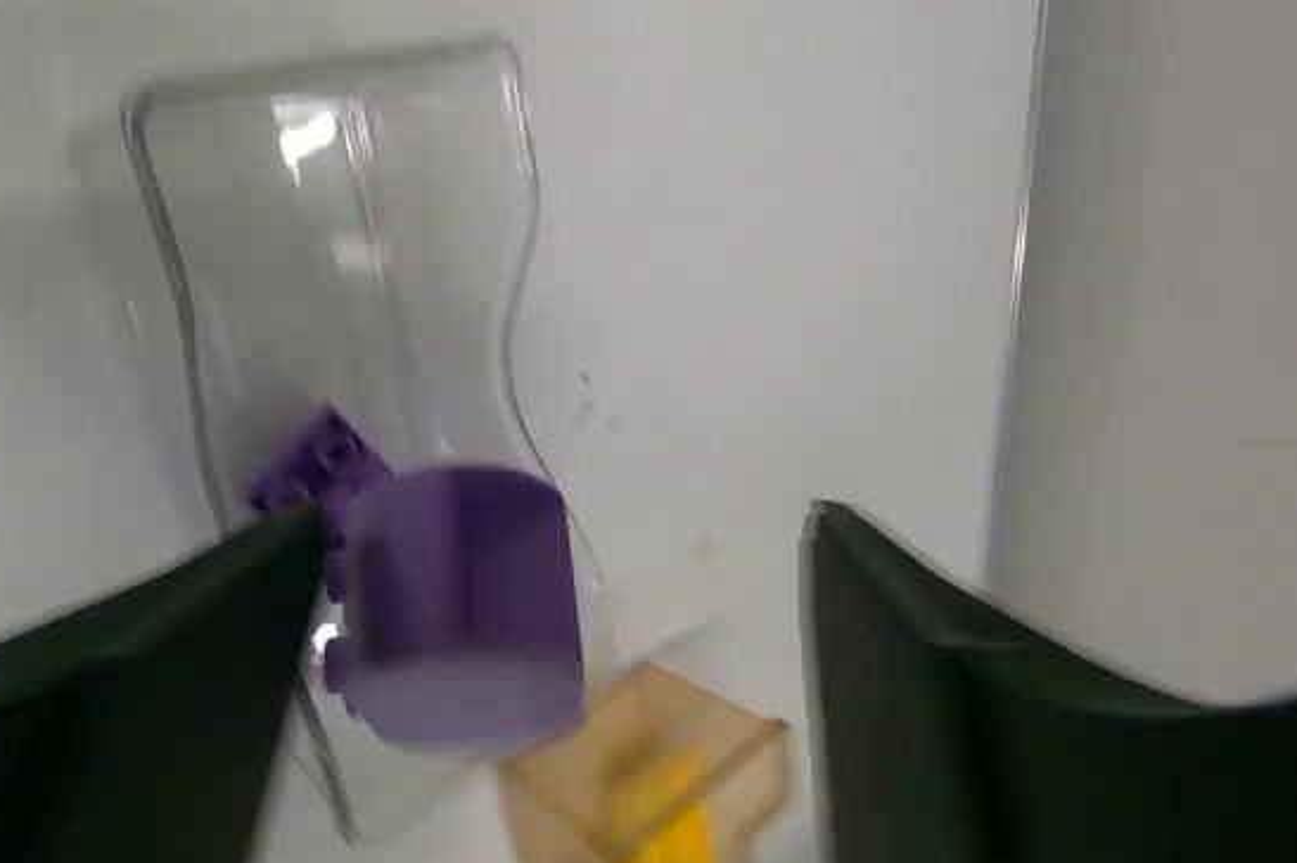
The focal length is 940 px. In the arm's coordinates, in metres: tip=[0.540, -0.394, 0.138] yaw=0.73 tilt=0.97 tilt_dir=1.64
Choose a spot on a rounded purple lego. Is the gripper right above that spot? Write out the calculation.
Rounded purple lego: at (456, 605)
Going straight down, the gripper lands at: (490, 512)
Error right in the image ≈ -0.010 m
Error up in the image ≈ -0.013 m
Image right, in the arm's axes = (cos(yaw), sin(yaw)) = (cos(0.73), sin(0.73)) = (0.745, 0.667)
Image up, in the arm's axes = (-sin(yaw), cos(yaw)) = (-0.667, 0.745)
Move = error right · image right + error up · image up = -0.010 · (0.745, 0.667) + (-0.013) · (-0.667, 0.745) = (0.001, -0.016) m
New position = tip + move = (0.540, -0.394) + (0.001, -0.016) = (0.541, -0.410) m
Length of the move = √(0.001² + (-0.016)²) = 0.016 m
Lined up (within 0.02 m)? 0.016 < 0.02, so yes
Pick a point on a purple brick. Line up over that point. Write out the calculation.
Purple brick: at (314, 468)
Going straight down, the gripper lands at: (490, 512)
Error right in the image ≈ 0.009 m (measured in the arm's xy plane; from this camera angle, the point appears left of the landing spot)
Error up in the image ≈ -0.008 m (measured in the arm's xy plane; from this camera angle, the point appears above the landing spot)
Image right, in the arm's axes = (cos(yaw), sin(yaw)) = (cos(0.73), sin(0.73)) = (0.745, 0.667)
Image up, in the arm's axes = (-sin(yaw), cos(yaw)) = (-0.667, 0.745)
Move = error right · image right + error up · image up = 0.009 · (0.745, 0.667) + (-0.008) · (-0.667, 0.745) = (0.012, 0.000) m
New position = tip + move = (0.540, -0.394) + (0.012, 0.000) = (0.552, -0.394) m
Length of the move = √(0.012² + 0.000²) = 0.012 m
Lined up before the move (within 0.02 m)? 0.012 < 0.02, so yes
